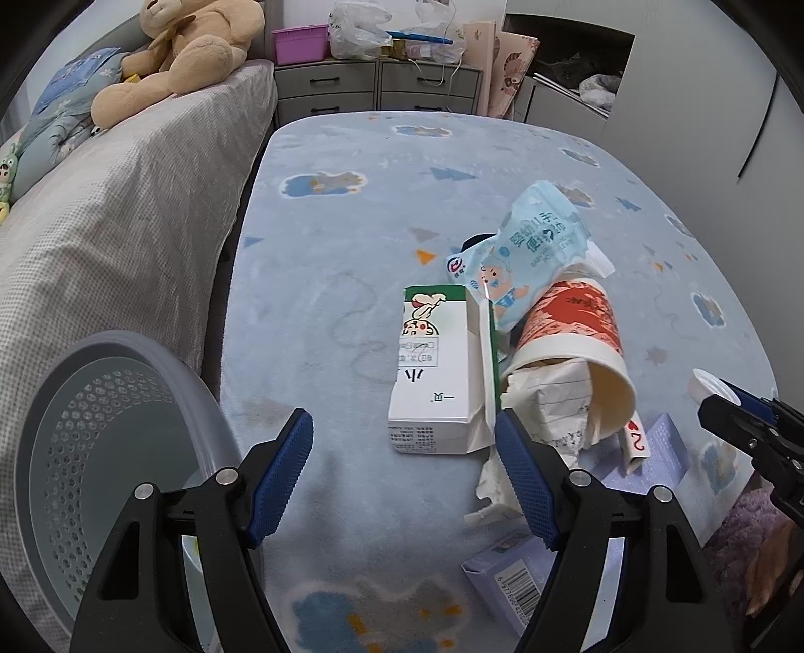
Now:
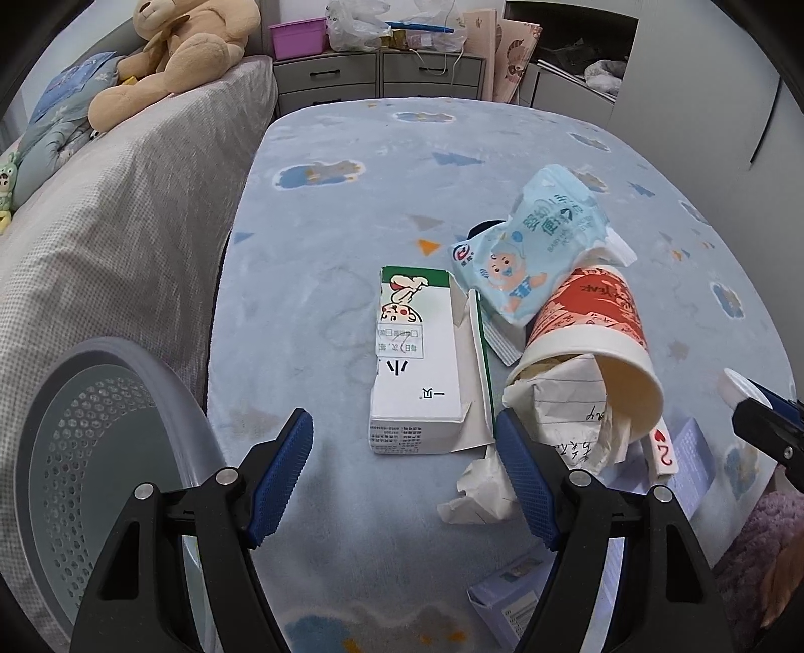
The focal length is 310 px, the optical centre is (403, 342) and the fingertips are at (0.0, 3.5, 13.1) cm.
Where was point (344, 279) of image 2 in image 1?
[350, 284]
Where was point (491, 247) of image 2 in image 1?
[481, 260]
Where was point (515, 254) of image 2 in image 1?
[502, 268]
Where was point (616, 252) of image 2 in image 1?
[596, 266]
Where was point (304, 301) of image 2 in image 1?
[313, 303]
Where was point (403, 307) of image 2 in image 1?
[422, 322]
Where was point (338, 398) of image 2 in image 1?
[345, 391]
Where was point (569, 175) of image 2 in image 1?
[556, 192]
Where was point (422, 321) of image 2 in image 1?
[439, 333]
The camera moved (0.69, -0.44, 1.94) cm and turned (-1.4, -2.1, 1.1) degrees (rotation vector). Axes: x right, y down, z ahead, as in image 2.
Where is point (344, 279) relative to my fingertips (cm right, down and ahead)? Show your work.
Same point in image 1: (350, 284)
Lens distortion: small
With the camera's turn undone = (350, 284) rotated by (1.4, 2.1, -1.1) degrees = (360, 277)
Parallax in x = 360 - 344 = 16 px
Pixels from centre = 360 - 403 = -43 px
Depth = (focal length * move right - pixels from centre * move ahead) / parallax = (310 * 0.69 - (-43) * 1.94) / 16 = (213.9 - (-83.42)) / 16 = 297.32 / 16 = 18.6 cm
Right of the camera ≈ -3.7 cm
Down from the camera ≈ -3.9 cm
From the fingertips = (right, down, depth) - fingertips = (-3.7, -3.9, 18.6) - (0.0, 3.5, 13.1) = (-3.7, -7.4, 5.5) cm
Between the fingers? no
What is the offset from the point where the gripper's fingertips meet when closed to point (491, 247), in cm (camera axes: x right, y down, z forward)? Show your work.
Same point in image 1: (481, 260)
Lens distortion: small
With the camera's turn undone = (481, 260) rotated by (1.4, 2.1, -1.1) degrees = (492, 249)
Parallax in y = 249 - 247 = 2 px, too small to triangulate
Depth by eye ≈ 15.5 cm
Right of the camera ≈ 4.7 cm
Down from the camera ≈ -5.1 cm
From the fingertips = (right, down, depth) - fingertips = (4.7, -5.1, 15.5) - (0.0, 3.5, 13.1) = (4.7, -8.6, 2.4) cm
Between the fingers? no
